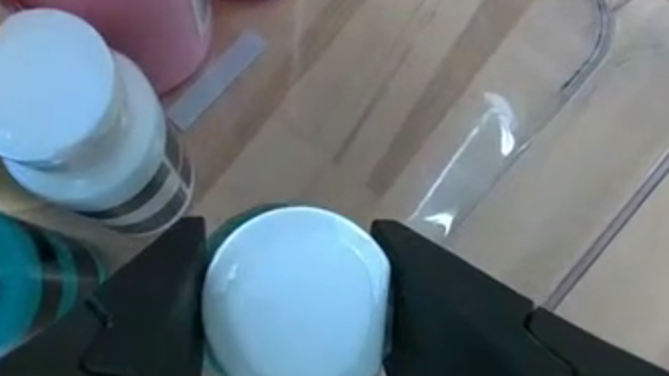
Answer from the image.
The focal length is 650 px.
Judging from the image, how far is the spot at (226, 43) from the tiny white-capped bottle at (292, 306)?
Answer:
Approximately 14.5 cm.
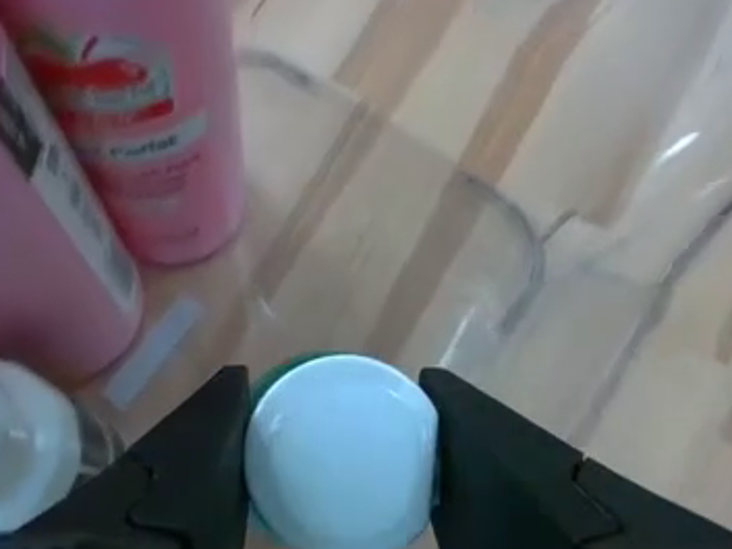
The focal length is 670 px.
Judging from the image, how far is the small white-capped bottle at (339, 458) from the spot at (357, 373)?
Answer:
Approximately 1.2 cm.
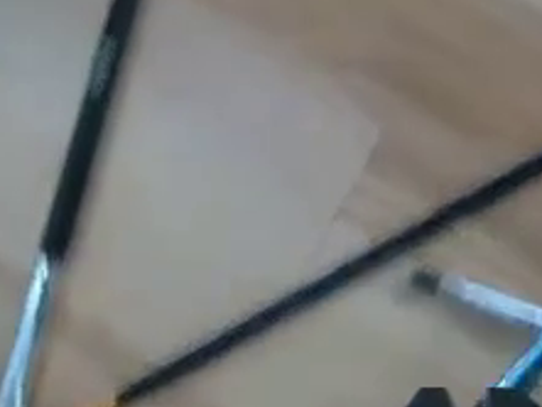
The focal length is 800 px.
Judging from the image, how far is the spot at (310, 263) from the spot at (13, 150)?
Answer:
Approximately 8.3 cm.
